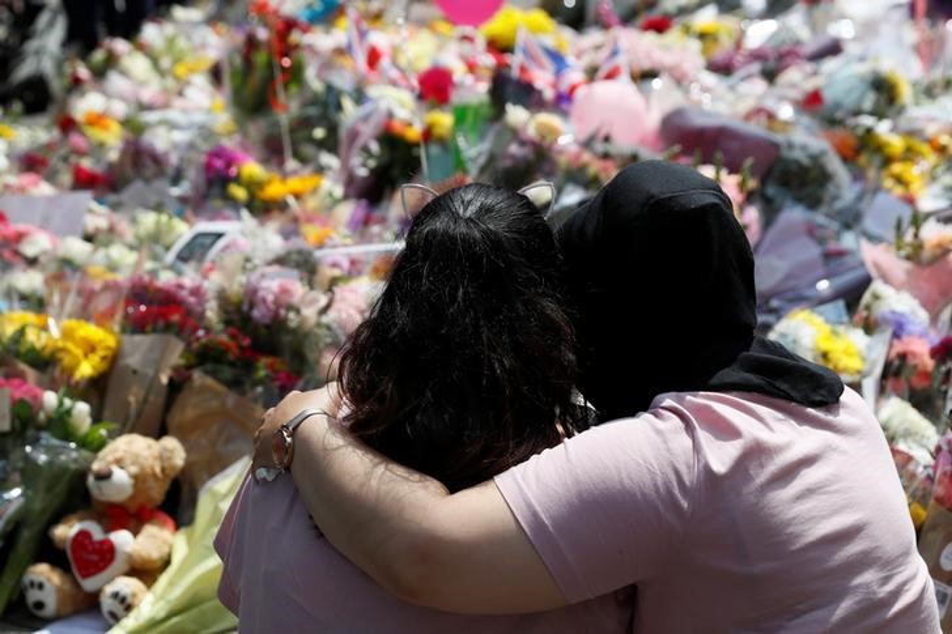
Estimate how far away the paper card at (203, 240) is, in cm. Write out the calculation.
Endpoints: (164, 261), (241, 223)
Real size ≈ 27.4 cm
Apparent size = √((241 − 164)² + (261 − 223)²) = 86 px
Focal length ≈ 1130 px
Depth = focal length × real size ÷ apparent size = 1130 × 27.4 ÷ 86 = 360.0 cm
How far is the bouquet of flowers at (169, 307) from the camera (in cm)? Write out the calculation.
Endpoints: (124, 307), (206, 307)
Real size ≈ 22.7 cm
Apparent size = 206 − 124 = 82 px
Depth = focal length × real size ÷ apparent size = 1130 × 22.7 ÷ 82 = 312.8 cm
